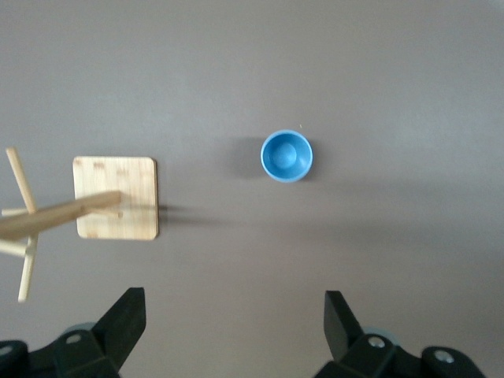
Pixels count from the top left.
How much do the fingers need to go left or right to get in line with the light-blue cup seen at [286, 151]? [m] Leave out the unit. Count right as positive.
+0.069
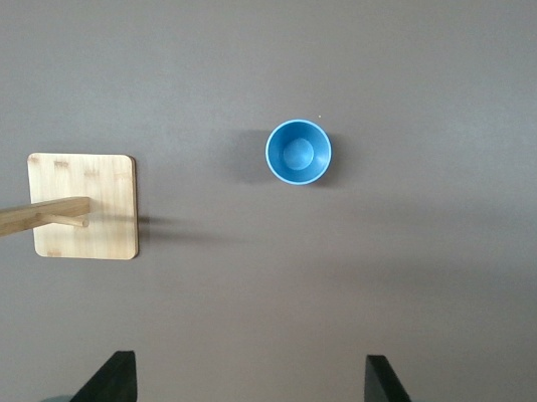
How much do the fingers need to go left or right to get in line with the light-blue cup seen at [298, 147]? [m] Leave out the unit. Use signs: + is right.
+0.042
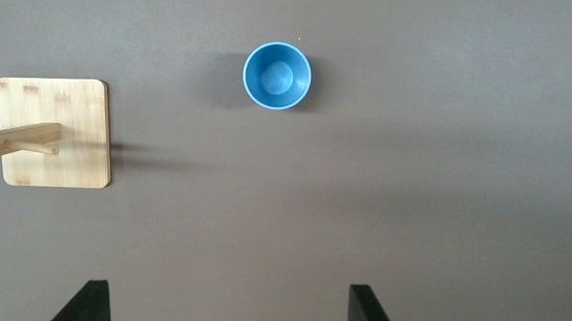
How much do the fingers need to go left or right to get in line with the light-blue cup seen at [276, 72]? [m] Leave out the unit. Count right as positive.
+0.040
